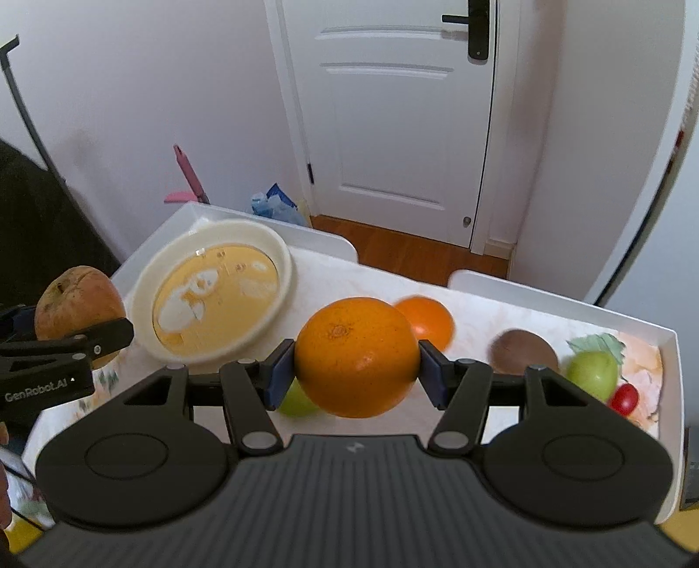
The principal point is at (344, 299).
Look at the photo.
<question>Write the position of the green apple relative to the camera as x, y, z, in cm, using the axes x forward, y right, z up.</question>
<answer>(20.4, 19.7, -8.7)</answer>
